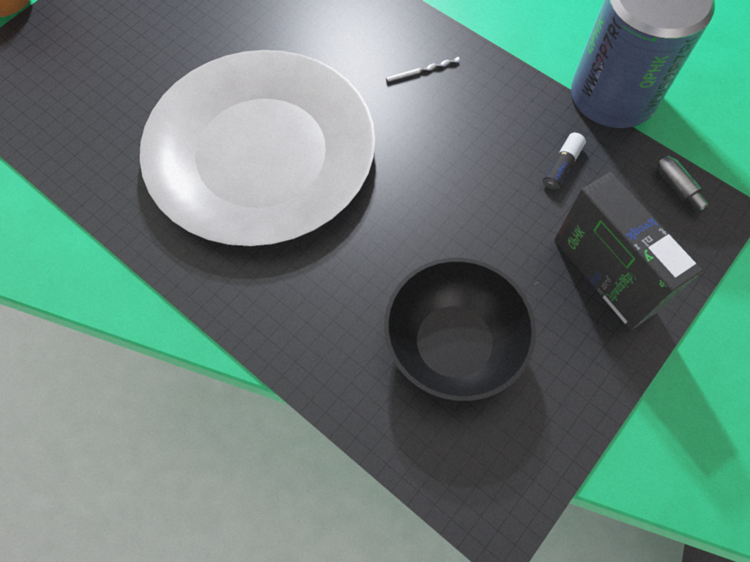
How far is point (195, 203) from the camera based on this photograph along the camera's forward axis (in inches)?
20.08

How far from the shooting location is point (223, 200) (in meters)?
0.52

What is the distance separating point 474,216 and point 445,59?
159mm

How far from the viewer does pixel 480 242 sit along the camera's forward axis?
50.8 centimetres

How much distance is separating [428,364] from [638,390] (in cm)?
14.8

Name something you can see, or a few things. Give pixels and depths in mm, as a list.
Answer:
- can (636,57): 473 mm
- plate (257,148): 539 mm

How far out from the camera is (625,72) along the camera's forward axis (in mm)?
489

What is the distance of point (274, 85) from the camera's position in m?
0.56

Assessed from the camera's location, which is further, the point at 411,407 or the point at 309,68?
the point at 309,68

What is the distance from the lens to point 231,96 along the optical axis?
0.56m

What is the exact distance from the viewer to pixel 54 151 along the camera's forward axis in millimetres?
544

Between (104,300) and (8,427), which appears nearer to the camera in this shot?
(104,300)

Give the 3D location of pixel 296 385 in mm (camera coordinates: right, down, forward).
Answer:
(-56, 74, 464)

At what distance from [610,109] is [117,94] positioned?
41.3 cm

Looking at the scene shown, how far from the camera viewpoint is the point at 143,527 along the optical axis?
1.23 metres

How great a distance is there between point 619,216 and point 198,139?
1.096 ft

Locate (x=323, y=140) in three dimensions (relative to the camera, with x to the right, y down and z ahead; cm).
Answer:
(-4.3, -11.6, 54.1)

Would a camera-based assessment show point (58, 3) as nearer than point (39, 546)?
Yes
